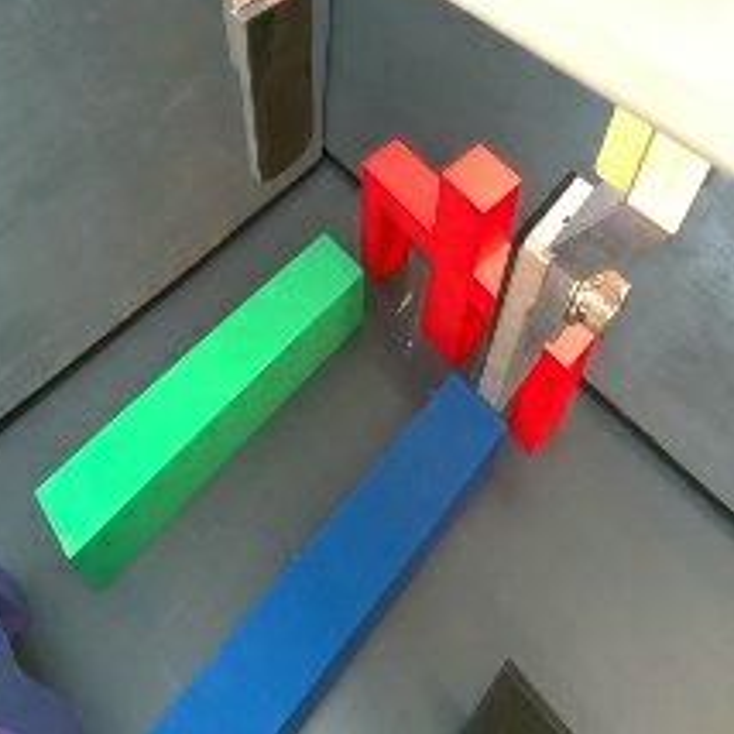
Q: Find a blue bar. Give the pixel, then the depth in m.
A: 348,588, 0.246 metres
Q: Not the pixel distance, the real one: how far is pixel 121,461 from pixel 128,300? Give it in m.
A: 0.108
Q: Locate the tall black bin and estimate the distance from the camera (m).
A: Not in frame
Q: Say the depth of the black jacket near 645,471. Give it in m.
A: No black jacket visible
